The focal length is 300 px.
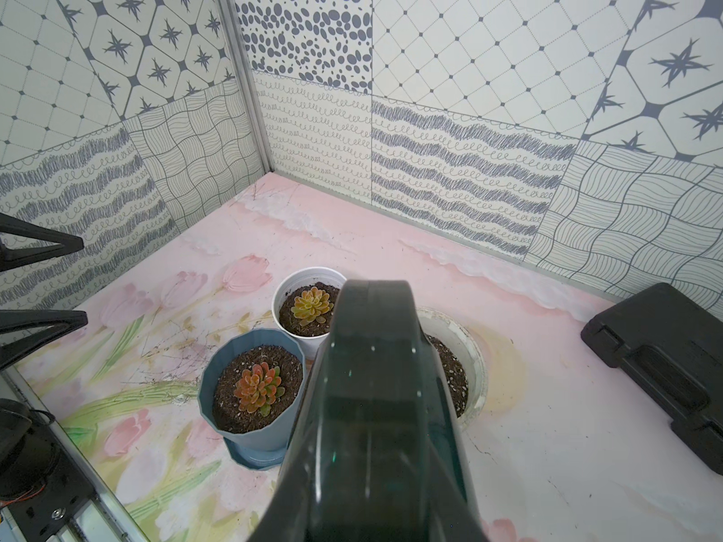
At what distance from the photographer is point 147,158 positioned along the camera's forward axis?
2.299ft

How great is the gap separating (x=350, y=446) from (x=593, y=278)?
765 mm

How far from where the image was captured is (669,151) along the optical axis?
461 mm

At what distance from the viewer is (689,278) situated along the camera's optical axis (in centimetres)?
55.1

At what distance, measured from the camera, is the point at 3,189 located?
0.524m

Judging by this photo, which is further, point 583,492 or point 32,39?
point 32,39

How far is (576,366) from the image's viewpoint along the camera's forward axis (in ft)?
1.739

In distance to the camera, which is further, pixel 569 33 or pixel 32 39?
pixel 32 39

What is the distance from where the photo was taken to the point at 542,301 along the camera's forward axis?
62.1 cm

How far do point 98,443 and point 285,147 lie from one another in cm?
76.5

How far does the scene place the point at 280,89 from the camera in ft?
2.611

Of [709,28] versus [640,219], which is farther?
[640,219]

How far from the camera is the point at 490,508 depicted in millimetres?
408

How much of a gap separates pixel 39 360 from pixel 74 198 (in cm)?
29.6

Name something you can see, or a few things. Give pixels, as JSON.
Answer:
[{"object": "dark green watering can", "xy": [373, 398]}]

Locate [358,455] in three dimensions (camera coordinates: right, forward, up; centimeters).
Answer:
(-0.1, 6.1, -3.4)

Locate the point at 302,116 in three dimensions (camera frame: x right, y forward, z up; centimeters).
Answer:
(-15.9, 80.9, 38.8)

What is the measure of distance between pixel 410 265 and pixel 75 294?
75.4cm
